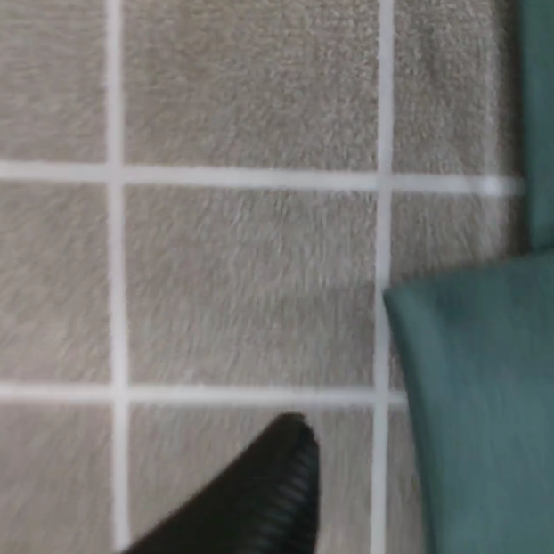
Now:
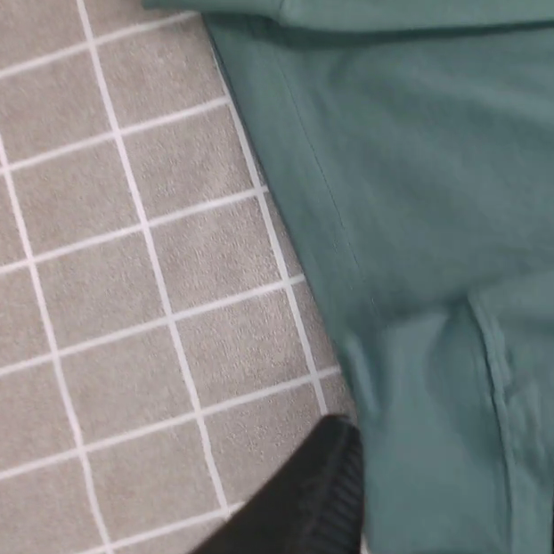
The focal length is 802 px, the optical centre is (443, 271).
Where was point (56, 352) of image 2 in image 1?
out of view
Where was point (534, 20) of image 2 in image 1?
out of view
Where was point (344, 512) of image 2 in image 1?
on the gripper
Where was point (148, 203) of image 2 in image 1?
out of view
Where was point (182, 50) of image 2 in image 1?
out of view
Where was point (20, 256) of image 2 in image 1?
out of view
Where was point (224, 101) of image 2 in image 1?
out of view
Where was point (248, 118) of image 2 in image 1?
out of view
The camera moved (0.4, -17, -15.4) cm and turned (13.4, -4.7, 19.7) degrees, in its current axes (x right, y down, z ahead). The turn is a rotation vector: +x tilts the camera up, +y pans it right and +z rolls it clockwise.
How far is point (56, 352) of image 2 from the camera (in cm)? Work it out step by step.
Same point in image 1: out of view, so can't triangulate
Depth by eye: about 31.7 cm
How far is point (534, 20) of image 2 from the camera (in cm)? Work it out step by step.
Same point in image 1: out of view, so can't triangulate
Depth by eye: about 31.8 cm
